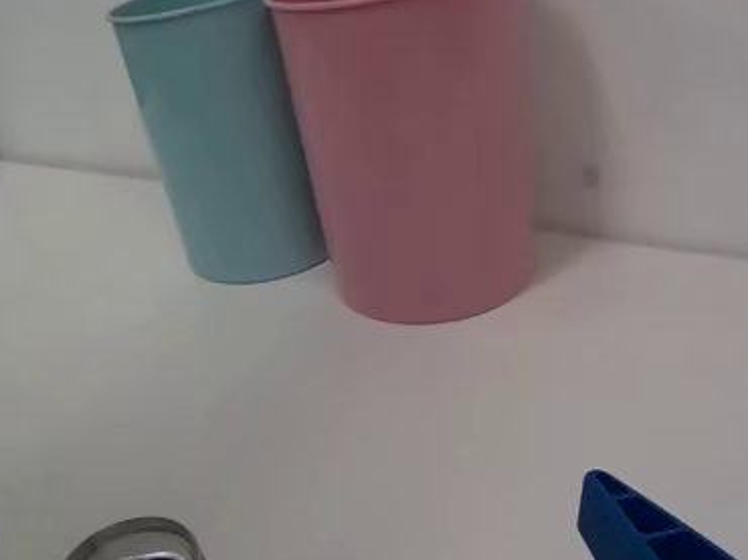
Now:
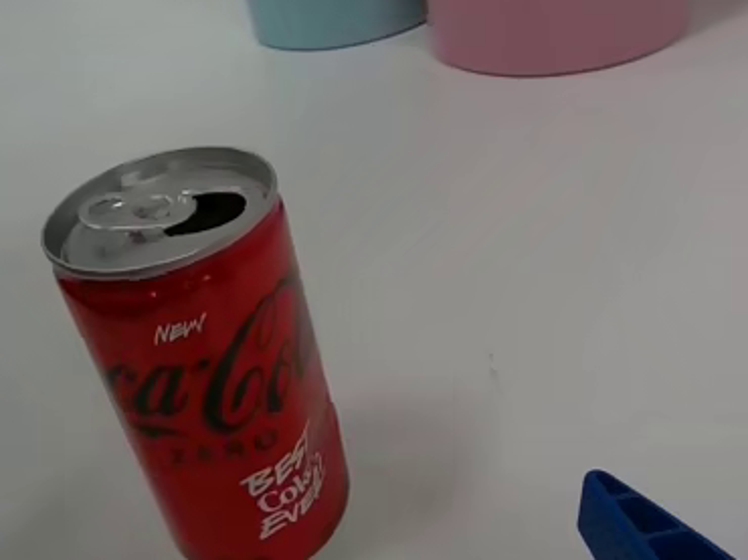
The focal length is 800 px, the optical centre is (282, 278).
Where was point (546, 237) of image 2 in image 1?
[414, 492]
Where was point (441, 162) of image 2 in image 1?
[339, 413]
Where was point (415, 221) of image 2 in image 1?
[317, 474]
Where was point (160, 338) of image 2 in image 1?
out of view
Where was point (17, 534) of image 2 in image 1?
out of view
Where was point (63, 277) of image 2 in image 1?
out of view
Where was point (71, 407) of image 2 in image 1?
out of view
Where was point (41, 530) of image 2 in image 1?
out of view
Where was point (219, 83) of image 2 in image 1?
[159, 317]
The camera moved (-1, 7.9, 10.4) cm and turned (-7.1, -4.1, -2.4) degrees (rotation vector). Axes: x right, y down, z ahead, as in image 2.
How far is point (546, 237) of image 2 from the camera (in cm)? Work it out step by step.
Match in image 1: (414, 492)
Lens distortion: small
Corrected for the turn = (414, 492) rotated by (7.1, 4.1, 2.4) degrees = (463, 397)
Disparity in y = 397 − 237 = 160 px
Pixels from centre = 397 − 278 = 119 px
Depth = (focal length × move down − pixels from centre × move ahead) ÷ disparity = (800 × 7.9 − 119 × 10.4) ÷ 160 = (6320 − 1237.6) ÷ 160 = 5082.4 ÷ 160 = 31.8 cm
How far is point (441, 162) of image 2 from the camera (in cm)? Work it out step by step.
Match in image 1: (339, 413)
Lens distortion: small
Corrected for the turn = (339, 413) rotated by (7.1, 4.1, 2.4) degrees = (392, 317)
Disparity in y = 317 − 162 = 155 px
Pixels from centre = 317 − 278 = 39 px
Depth = (focal length × move down − pixels from centre × move ahead) ÷ disparity = (800 × 7.9 − 39 × 10.4) ÷ 155 = (6320 − 405.6) ÷ 155 = 5914.4 ÷ 155 = 38.2 cm
